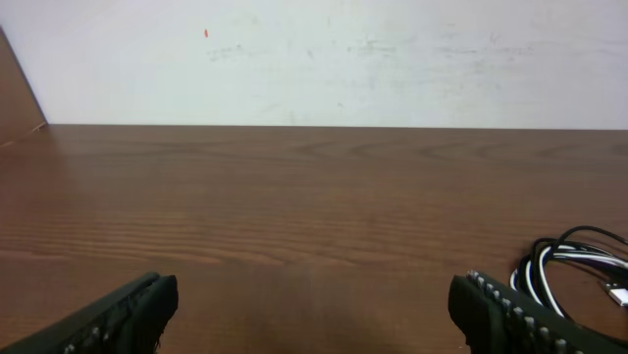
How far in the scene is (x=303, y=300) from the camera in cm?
28.6

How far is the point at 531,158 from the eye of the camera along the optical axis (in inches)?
19.70

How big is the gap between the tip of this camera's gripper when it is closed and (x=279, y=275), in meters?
0.225

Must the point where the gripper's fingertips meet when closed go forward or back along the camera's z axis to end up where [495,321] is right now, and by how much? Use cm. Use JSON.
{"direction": "back", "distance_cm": 1.7}

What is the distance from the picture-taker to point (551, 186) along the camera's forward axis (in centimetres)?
43.6

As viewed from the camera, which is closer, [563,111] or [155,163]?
[155,163]

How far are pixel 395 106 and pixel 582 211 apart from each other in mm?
323

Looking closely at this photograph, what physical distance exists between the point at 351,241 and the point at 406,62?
0.358 metres

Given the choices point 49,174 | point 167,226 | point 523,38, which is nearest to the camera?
point 167,226

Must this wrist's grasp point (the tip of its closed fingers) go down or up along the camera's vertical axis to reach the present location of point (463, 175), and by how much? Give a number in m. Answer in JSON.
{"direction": "up", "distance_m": 0.036}

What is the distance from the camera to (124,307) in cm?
7.4

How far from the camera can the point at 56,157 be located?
1.685 ft

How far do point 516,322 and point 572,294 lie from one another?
0.297 m

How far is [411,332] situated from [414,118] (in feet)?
1.425

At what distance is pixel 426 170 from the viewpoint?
47.0 cm

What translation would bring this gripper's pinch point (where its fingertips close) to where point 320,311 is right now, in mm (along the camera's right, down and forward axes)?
(4, 83, 182)

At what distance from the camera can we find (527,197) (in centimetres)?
41.4

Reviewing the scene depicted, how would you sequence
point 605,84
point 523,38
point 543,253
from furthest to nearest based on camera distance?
point 605,84 → point 523,38 → point 543,253

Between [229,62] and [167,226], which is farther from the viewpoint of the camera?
[229,62]

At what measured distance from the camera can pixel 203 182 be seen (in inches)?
17.67

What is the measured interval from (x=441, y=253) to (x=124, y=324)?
0.316 m

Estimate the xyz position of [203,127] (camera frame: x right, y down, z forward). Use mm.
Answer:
(-216, -96, 610)

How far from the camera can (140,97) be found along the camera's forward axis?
23.56 inches

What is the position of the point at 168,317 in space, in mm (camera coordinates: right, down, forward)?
(-46, 43, 98)

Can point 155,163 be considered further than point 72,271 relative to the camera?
Yes

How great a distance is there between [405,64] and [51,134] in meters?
0.664

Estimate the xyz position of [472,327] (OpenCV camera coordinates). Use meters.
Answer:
(0.045, 0.043, 0.091)
